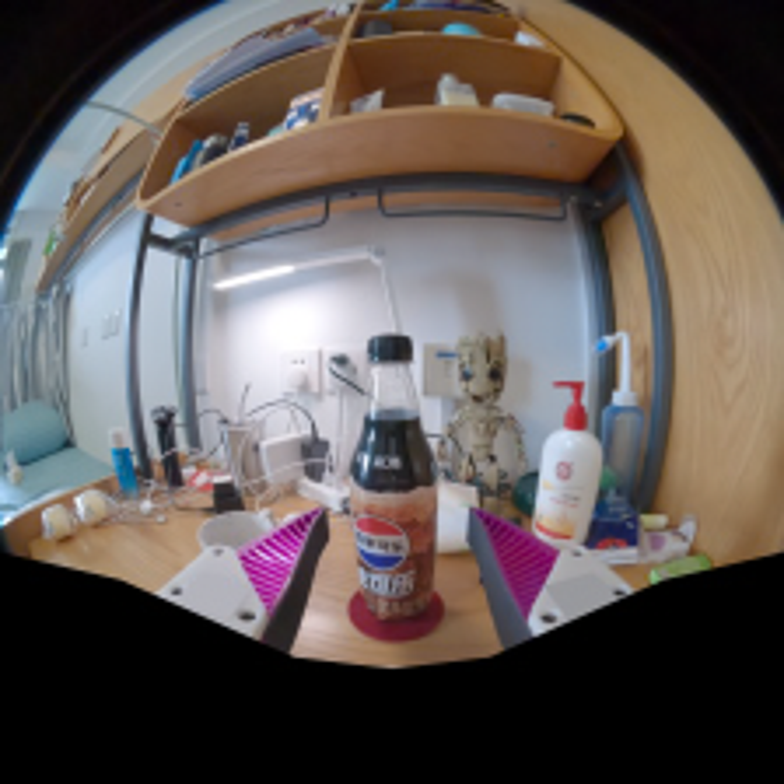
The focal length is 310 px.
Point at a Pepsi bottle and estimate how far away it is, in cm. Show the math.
Position in the image: (393, 467)
Edge pixels: (351, 477), (435, 477)
Span in pixels = 435 - 351 = 84 px
True span ≈ 5.3 cm
Depth = focal length × true span / span in pixels = 310 × 5.3 / 84 = 19.6 cm
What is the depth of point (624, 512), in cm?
28.7
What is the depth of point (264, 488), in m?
0.479
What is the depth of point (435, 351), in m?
0.488
